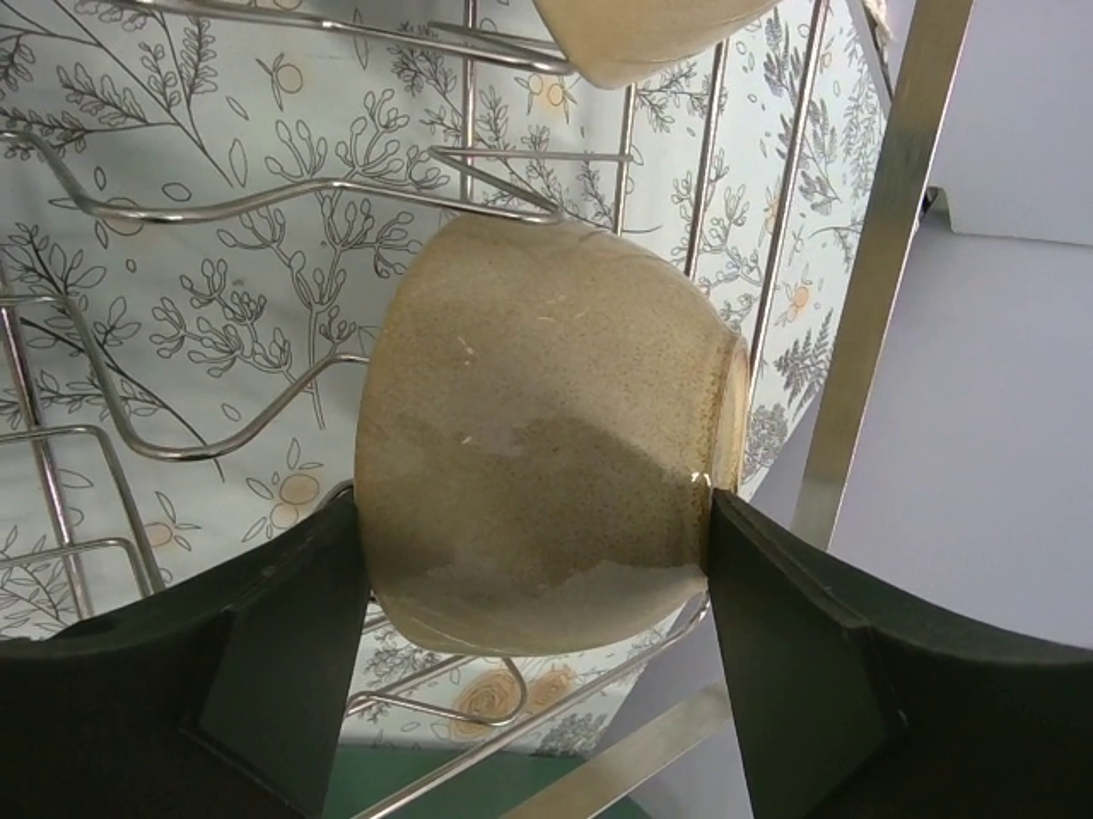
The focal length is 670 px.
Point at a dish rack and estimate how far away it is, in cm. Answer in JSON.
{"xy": [465, 41], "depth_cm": 19.8}
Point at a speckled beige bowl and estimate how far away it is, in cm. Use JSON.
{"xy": [552, 427], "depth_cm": 12.3}
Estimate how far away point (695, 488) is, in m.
0.129
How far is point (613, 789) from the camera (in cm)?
18.3
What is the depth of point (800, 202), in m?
0.327
